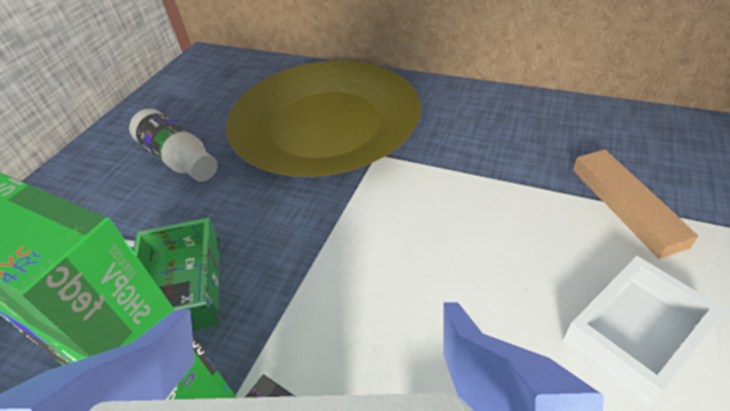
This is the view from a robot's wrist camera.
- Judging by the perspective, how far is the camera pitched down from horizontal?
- 46 deg
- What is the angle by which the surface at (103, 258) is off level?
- 90 deg
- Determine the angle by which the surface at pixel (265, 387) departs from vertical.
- 90 deg
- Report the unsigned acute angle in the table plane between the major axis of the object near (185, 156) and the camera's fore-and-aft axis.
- 42 deg
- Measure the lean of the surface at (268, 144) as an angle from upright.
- 71 deg
